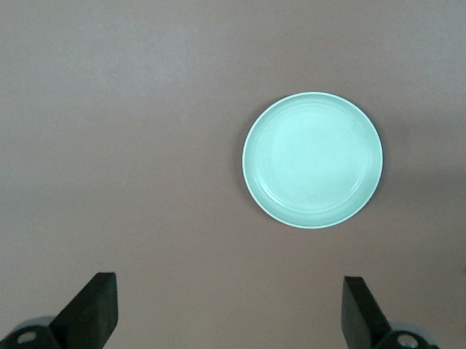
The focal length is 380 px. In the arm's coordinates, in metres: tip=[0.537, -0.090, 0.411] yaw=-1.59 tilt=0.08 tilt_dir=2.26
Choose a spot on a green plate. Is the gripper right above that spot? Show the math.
Green plate: at (311, 160)
Going straight down, the gripper lands at: (263, 154)
Gap right in the picture ≈ 0.070 m
Gap up in the picture ≈ -0.011 m
Picture right, in the arm's axes = (cos(yaw), sin(yaw)) = (cos(-1.59), sin(-1.59)) = (-0.019, -1.000)
Picture up, in the arm's axes = (-sin(yaw), cos(yaw)) = (1.000, -0.019)
Move = gap right * picture right + gap up * picture up = 0.070 * (-0.019, -1.000) + (-0.011) * (1.000, -0.019) = (-0.012, -0.070) m
Goal = tip + move = (0.537, -0.090) + (-0.012, -0.070) = (0.525, -0.160) m
Distance to move = sqrt((-0.012)^2 + (-0.070)^2) = 0.071 m
Lined up (within 0.02 m)? 0.071 >= 0.02, so no
